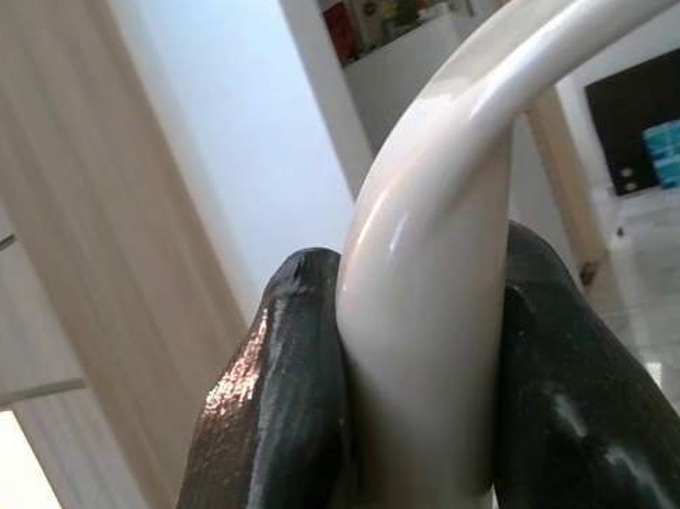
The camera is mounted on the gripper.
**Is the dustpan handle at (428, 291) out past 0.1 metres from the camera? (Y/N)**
N

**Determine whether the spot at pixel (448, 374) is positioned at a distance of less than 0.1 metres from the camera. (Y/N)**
Y

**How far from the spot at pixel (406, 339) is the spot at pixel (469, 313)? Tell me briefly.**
Somewhere around 0.008 metres.

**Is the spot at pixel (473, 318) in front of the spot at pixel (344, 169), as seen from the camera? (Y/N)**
Y

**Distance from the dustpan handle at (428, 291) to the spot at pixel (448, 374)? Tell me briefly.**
My estimate is 0.011 metres.

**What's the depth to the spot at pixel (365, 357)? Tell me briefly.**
0.065 metres.

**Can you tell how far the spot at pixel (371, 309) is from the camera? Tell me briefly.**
Around 0.064 metres.

